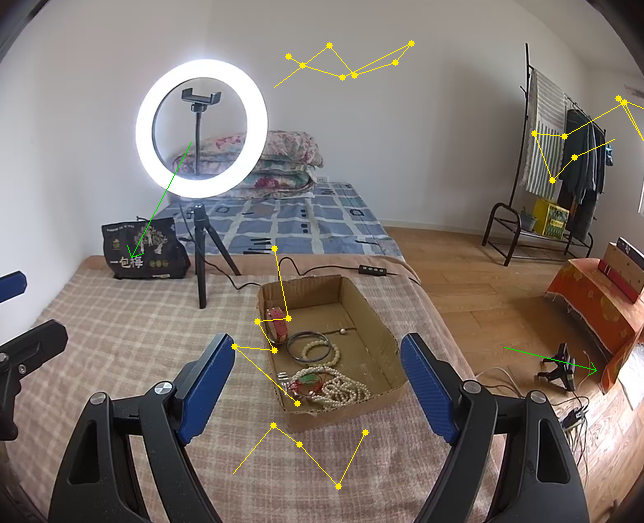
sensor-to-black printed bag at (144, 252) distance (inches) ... 19.6
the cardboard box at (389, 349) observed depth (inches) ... 13.8
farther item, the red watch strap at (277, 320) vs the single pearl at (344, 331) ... single pearl
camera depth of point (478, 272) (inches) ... 52.3
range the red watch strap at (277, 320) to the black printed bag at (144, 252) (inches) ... 15.6
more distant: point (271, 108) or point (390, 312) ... point (271, 108)
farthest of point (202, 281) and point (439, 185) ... point (439, 185)
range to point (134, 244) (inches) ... 19.2
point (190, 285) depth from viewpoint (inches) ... 20.5
